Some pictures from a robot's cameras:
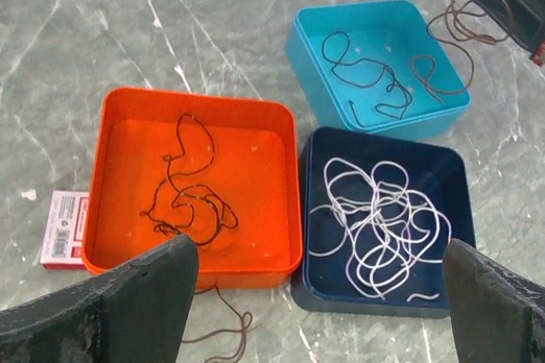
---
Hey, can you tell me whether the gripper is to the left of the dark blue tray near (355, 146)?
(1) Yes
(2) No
(1) Yes
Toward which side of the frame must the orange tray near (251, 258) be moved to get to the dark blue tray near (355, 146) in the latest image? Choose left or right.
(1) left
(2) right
(2) right
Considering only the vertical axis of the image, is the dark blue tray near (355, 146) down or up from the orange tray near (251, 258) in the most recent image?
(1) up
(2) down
(1) up
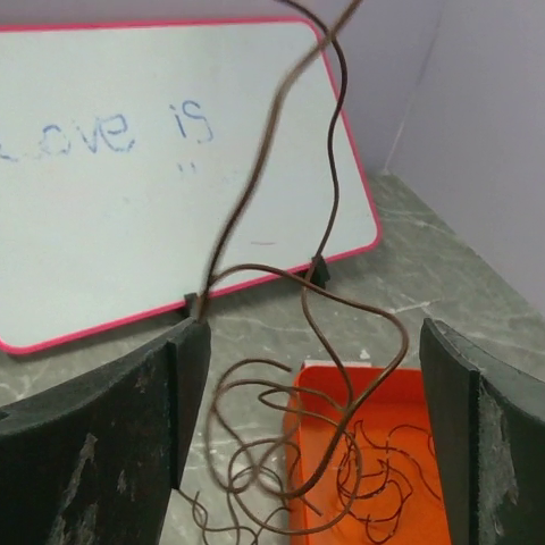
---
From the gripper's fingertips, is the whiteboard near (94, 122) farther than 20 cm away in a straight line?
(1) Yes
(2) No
(1) Yes
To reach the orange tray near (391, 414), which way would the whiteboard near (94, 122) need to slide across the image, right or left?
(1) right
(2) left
(1) right
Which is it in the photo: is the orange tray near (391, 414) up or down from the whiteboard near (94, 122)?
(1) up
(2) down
(2) down
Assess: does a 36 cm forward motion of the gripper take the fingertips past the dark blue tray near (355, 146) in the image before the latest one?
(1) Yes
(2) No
(1) Yes
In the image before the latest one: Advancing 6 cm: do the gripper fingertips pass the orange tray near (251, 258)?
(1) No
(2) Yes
(1) No
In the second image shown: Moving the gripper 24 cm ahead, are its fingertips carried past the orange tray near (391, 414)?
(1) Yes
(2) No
(1) Yes
